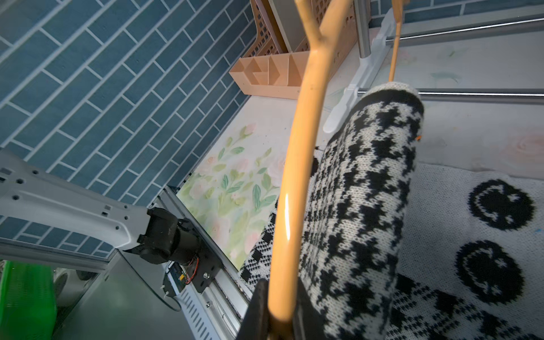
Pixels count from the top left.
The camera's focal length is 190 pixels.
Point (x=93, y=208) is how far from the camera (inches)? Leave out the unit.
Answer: 10.7
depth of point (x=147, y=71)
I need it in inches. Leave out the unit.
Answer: 20.8
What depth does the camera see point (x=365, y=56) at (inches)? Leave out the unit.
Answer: 16.3
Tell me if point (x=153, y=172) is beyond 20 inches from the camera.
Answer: yes
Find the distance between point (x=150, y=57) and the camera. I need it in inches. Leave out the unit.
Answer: 20.5
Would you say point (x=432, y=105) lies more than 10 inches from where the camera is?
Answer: yes
